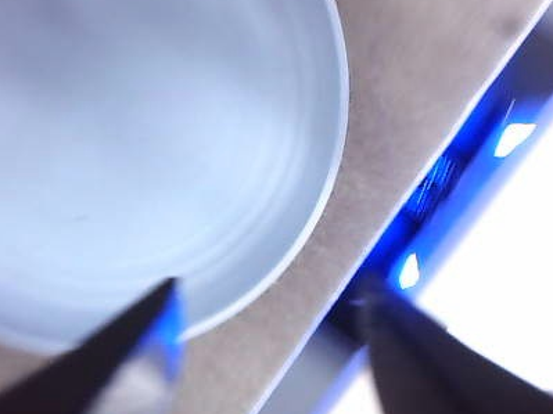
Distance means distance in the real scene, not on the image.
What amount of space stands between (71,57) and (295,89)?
0.290ft

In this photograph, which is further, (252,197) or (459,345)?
(252,197)

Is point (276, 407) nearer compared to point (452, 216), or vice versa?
point (452, 216)

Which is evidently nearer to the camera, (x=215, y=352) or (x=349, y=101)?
(x=349, y=101)

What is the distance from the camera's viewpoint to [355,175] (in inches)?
9.88

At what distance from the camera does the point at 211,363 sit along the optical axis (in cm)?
27.2

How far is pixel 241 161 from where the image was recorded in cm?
24.6

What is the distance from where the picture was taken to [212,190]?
25.0 cm

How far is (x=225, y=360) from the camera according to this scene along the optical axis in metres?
0.271

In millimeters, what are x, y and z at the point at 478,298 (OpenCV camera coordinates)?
(82, 37, 260)

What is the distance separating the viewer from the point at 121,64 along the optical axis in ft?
0.791

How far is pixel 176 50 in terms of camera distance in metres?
0.238

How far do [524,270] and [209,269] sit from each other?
4.94 inches

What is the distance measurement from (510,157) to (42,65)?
0.186 m

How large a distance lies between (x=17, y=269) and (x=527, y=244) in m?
0.206

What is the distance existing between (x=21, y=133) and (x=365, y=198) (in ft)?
0.458

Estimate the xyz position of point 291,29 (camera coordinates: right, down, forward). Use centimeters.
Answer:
(0.6, -6.5, 22.8)

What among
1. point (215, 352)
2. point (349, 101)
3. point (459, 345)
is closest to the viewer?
point (459, 345)

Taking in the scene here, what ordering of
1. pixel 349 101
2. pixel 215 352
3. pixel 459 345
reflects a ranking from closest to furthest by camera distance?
1. pixel 459 345
2. pixel 349 101
3. pixel 215 352

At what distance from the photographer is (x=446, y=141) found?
0.806ft

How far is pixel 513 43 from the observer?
23.5 centimetres

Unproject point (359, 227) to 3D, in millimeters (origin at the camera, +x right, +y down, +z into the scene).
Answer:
(34, 8, 255)
